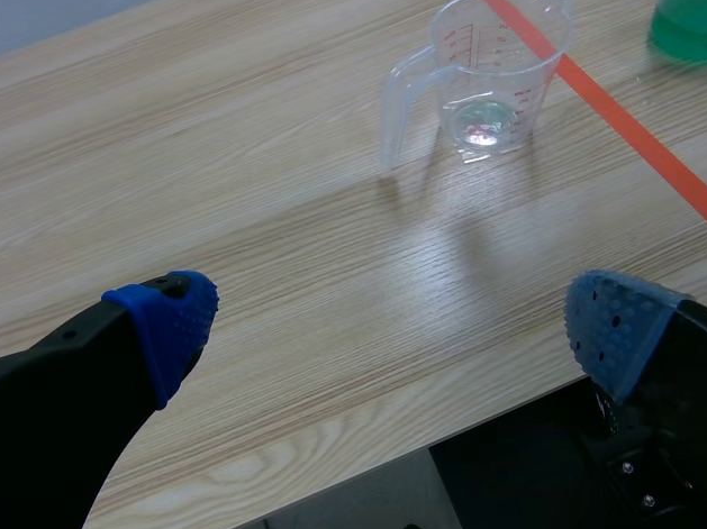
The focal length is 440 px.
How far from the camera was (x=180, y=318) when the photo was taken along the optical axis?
3.64 inches

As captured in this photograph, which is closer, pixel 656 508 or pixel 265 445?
pixel 265 445

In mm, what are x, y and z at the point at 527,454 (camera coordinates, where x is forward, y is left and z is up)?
(445, -179, -195)

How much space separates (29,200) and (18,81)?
0.198m

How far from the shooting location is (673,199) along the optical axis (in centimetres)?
30.6

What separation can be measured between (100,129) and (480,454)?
51.1 centimetres

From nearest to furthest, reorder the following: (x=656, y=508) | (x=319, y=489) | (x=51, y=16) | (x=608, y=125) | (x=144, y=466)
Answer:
(x=319, y=489)
(x=144, y=466)
(x=608, y=125)
(x=656, y=508)
(x=51, y=16)

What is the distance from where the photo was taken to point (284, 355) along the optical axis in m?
0.294

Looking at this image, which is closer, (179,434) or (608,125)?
(179,434)

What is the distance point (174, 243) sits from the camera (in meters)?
0.355

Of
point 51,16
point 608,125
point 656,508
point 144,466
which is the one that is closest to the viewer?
point 144,466

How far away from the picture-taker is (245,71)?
1.481ft

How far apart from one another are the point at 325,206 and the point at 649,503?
15.57 inches

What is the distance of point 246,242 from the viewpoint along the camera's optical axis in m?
0.344

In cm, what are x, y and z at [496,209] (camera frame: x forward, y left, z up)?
(32.4, -10.5, 4.0)

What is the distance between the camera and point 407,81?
300mm

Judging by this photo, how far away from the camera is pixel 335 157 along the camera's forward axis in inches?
14.69

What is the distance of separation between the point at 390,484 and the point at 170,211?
0.721 m

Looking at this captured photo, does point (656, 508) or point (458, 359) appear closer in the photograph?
point (458, 359)

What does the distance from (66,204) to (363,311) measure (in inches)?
11.55

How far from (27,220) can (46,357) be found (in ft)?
1.362

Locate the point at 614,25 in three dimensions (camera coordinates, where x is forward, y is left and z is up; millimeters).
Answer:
(400, -237, 218)

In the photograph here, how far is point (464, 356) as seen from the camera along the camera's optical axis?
0.275 metres
